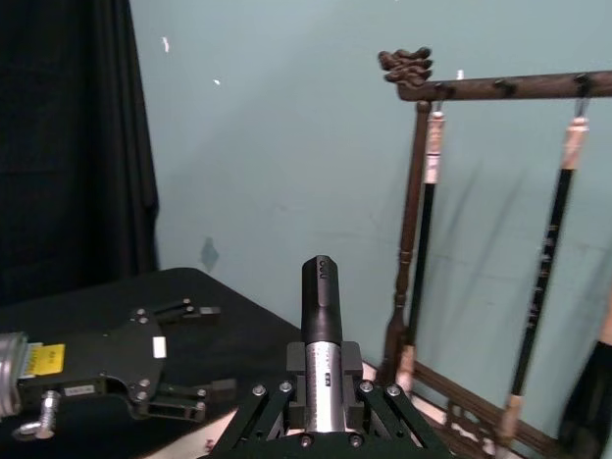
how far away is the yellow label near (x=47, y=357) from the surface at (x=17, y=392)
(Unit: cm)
~2.7 centimeters.

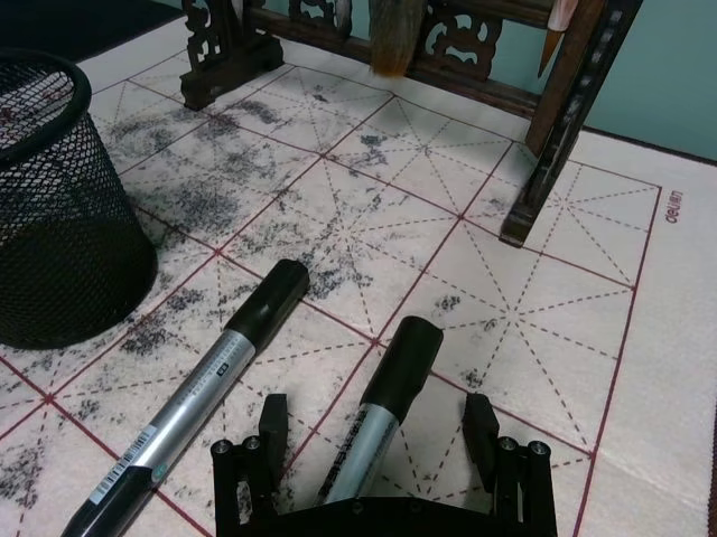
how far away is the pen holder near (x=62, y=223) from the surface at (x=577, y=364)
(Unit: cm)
~22.4 centimeters.

